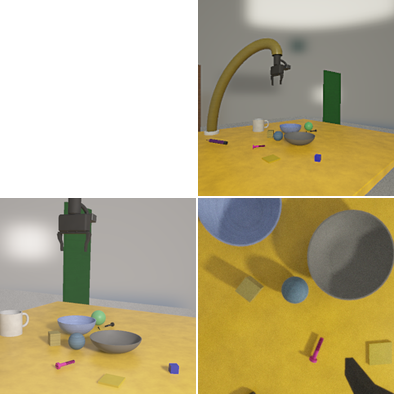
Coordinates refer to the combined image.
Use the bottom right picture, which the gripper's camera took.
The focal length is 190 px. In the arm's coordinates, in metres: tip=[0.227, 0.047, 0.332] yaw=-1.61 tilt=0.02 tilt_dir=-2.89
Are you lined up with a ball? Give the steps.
Ball: at (294, 290)
Spot straight below the gripper: (286, 293)
Offset right in the picture ~ 0.017 m
Offset up in the picture ~ 0.008 m
Picture right, in the arm's axes = (cos(yaw), sin(yaw)) = (cos(-1.61), sin(-1.61)) = (-0.039, -0.999)
Picture up, in the arm's axes = (-sin(yaw), cos(yaw)) = (0.999, -0.039)
Move = offset right * picture right + offset up * picture up = 0.017 * (-0.039, -0.999) + 0.008 * (0.999, -0.039) = (0.007, -0.017) m
Target = tip + move = (0.227, 0.047) + (0.007, -0.017) = (0.234, 0.030) m
Length of the move = sqrt(0.007**2 + (-0.017)**2) = 0.018 m
Lined up (within 0.02 m)? 0.018 < 0.02, so yes
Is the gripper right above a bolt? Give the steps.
Bolt: at (316, 351)
Spot straight below the gripper: (286, 293)
Offset right in the picture ~ 0.063 m
Offset up in the picture ~ -0.142 m
Picture right, in the arm's axes = (cos(yaw), sin(yaw)) = (cos(-1.61), sin(-1.61)) = (-0.039, -0.999)
Picture up, in the arm's axes = (-sin(yaw), cos(yaw)) = (0.999, -0.039)
Move = offset right * picture right + offset up * picture up = 0.063 * (-0.039, -0.999) + (-0.142) * (0.999, -0.039) = (-0.144, -0.057) m
Target = tip + move = (0.227, 0.047) + (-0.144, -0.057) = (0.083, -0.010) m
Length of the move = sqrt((-0.144)**2 + (-0.057)**2) = 0.155 m
Lined up (within 0.02 m)? 0.155 >= 0.02, so no
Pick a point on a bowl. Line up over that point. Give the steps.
Bowl: at (350, 254)
Spot straight below the gripper: (286, 293)
Offset right in the picture ~ 0.141 m
Offset up in the picture ~ 0.075 m
Picture right, in the arm's axes = (cos(yaw), sin(yaw)) = (cos(-1.61), sin(-1.61)) = (-0.039, -0.999)
Picture up, in the arm's axes = (-sin(yaw), cos(yaw)) = (0.999, -0.039)
Move = offset right * picture right + offset up * picture up = 0.141 * (-0.039, -0.999) + 0.075 * (0.999, -0.039) = (0.069, -0.144) m
Target = tip + move = (0.227, 0.047) + (0.069, -0.144) = (0.296, -0.097) m
Length of the move = sqrt(0.069**2 + (-0.144)**2) = 0.160 m
Lined up to begin with (within 0.02 m)? 0.160 >= 0.02, so no
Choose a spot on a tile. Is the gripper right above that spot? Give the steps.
Tile: at (379, 353)
Spot straight below the gripper: (286, 293)
Offset right in the picture ~ 0.215 m
Offset up in the picture ~ -0.157 m
Picture right, in the arm's axes = (cos(yaw), sin(yaw)) = (cos(-1.61), sin(-1.61)) = (-0.039, -0.999)
Picture up, in the arm's axes = (-sin(yaw), cos(yaw)) = (0.999, -0.039)
Move = offset right * picture right + offset up * picture up = 0.215 * (-0.039, -0.999) + (-0.157) * (0.999, -0.039) = (-0.165, -0.209) m
Target = tip + move = (0.227, 0.047) + (-0.165, -0.209) = (0.062, -0.162) m
Length of the move = sqrt((-0.165)**2 + (-0.209)**2) = 0.266 m
Lined up (within 0.02 m)? 0.266 >= 0.02, so no
